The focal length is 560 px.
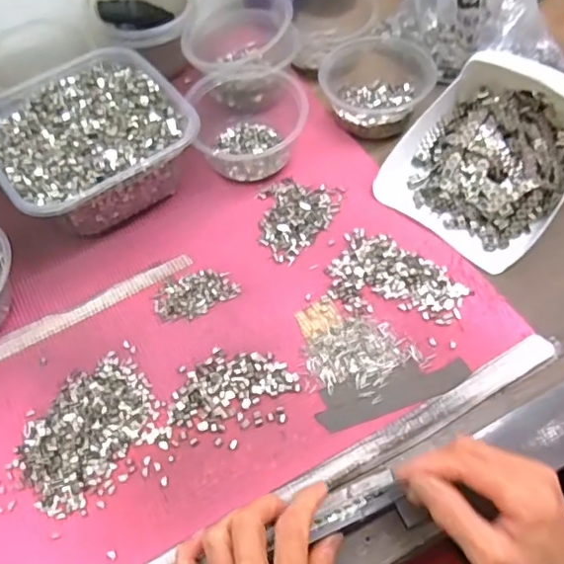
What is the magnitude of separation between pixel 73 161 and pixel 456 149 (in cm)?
34.4

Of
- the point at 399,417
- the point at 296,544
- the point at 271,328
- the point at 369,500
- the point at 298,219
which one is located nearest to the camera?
the point at 296,544

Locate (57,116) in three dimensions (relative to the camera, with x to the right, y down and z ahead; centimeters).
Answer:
(-21.1, -15.6, 52.8)

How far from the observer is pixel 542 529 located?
30.8 cm

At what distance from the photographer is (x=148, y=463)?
403 mm

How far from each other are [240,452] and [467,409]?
17.3cm

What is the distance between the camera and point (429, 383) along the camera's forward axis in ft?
1.407

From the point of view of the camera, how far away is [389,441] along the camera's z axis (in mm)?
410

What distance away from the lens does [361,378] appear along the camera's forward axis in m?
0.434

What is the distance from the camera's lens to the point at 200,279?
48.8cm

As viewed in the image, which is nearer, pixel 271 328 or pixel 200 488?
pixel 200 488

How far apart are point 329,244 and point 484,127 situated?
178 mm

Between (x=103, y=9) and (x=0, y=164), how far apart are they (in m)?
0.198

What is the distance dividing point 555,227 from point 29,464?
1.571 ft

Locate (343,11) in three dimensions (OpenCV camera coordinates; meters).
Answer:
(0.074, -0.328, 0.686)

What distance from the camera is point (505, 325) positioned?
0.455 meters

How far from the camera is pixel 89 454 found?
0.405 m

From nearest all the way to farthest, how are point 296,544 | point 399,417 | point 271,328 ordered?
point 296,544 < point 399,417 < point 271,328

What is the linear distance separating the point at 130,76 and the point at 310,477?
0.400 m

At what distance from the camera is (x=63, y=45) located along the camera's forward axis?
607mm

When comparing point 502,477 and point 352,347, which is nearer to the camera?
point 502,477

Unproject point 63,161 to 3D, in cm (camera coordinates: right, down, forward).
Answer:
(-19.0, -10.5, 48.7)

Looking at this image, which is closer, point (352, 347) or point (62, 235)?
point (352, 347)
